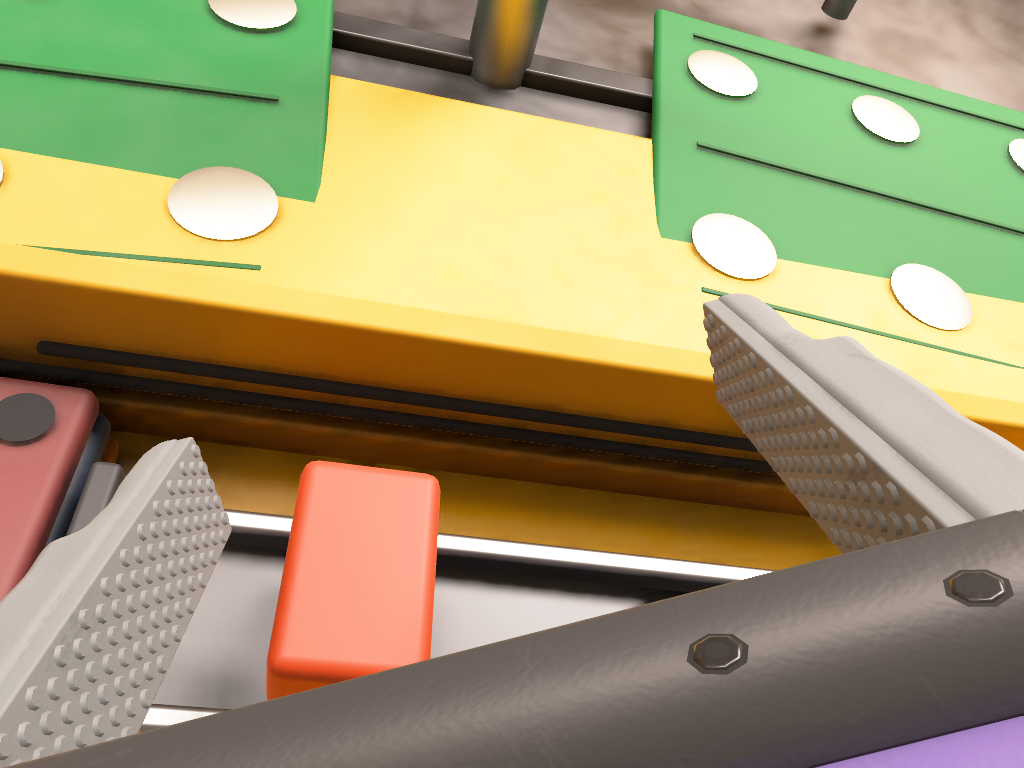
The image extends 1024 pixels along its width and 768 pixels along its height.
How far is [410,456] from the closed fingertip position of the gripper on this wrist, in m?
0.100

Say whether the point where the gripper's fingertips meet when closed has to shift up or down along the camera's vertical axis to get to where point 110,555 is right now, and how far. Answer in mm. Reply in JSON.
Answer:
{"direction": "down", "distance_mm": 20}

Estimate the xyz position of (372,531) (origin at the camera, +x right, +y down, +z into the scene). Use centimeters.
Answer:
(-3.3, 3.5, 20.2)

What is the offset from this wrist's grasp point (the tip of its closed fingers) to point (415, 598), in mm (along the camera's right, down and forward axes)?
(-11, 41, 9)

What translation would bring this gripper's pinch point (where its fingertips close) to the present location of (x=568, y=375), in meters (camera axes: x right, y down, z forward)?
(0.028, -0.010, 0.070)

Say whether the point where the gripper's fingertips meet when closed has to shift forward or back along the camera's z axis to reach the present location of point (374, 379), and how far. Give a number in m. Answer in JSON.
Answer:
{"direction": "forward", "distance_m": 0.071}

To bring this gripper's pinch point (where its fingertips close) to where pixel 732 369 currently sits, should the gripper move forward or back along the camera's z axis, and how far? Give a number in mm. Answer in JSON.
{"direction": "back", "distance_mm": 20}

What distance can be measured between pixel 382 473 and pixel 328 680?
0.170 ft

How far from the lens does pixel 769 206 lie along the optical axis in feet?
1.399

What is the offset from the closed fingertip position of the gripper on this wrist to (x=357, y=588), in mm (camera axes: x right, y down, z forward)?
(-24, 39, 7)

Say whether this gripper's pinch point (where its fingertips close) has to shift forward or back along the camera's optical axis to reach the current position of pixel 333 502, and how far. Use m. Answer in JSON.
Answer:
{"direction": "forward", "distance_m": 0.020}

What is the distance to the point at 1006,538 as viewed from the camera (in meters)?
0.071

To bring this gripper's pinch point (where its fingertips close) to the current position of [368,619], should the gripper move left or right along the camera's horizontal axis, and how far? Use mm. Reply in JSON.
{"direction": "left", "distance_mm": 21}

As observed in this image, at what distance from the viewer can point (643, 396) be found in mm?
263

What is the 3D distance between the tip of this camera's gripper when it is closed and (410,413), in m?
0.087

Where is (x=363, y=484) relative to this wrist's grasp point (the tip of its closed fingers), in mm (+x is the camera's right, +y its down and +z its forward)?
(-25, 17, 24)

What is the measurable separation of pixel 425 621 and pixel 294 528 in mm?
38

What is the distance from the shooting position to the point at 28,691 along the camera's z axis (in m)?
0.109

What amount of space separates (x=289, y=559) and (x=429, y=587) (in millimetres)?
33

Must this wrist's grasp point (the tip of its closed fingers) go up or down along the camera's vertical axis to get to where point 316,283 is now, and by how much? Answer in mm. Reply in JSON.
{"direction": "up", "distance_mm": 46}
